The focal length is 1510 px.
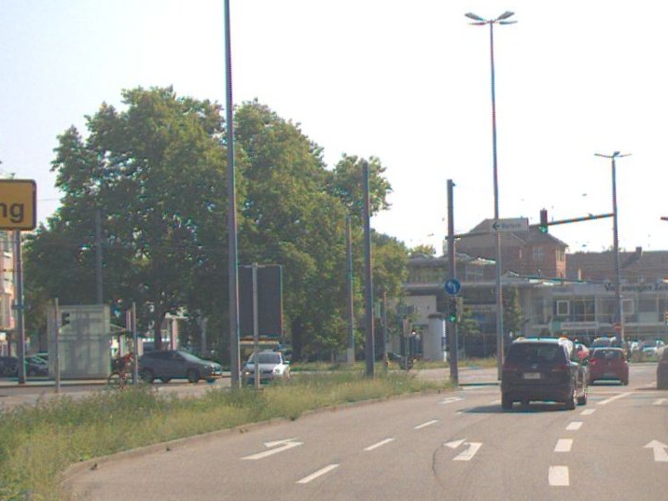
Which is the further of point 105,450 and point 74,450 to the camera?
point 105,450

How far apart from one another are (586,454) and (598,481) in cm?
444

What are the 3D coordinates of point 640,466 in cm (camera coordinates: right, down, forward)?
(411, 276, 1988)

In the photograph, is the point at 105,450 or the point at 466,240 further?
the point at 466,240

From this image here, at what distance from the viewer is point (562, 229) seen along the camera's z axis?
54545 millimetres

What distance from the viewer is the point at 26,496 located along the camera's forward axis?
42.6 ft

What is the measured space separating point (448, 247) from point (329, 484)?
123ft

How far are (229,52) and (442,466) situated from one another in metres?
15.9

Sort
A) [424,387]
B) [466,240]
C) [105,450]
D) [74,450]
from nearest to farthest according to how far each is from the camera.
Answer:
[74,450] < [105,450] < [424,387] < [466,240]

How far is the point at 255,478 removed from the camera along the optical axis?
18.5 metres

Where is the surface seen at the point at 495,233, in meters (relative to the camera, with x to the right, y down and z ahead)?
(5.84, -0.59, 54.59)

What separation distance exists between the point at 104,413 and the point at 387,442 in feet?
16.0

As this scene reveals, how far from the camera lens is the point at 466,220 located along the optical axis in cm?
5475

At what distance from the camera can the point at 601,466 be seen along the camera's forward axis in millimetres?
20035

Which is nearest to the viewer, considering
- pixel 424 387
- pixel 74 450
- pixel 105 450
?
pixel 74 450

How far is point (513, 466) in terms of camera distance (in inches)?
795

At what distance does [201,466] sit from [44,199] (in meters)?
10.1

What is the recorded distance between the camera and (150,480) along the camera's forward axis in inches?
720

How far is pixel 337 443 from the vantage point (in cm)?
2527

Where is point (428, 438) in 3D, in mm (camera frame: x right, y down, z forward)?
(1628, 3117, 26211)

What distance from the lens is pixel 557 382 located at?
36629mm

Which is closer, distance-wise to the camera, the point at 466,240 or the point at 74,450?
the point at 74,450

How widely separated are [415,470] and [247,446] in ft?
18.4
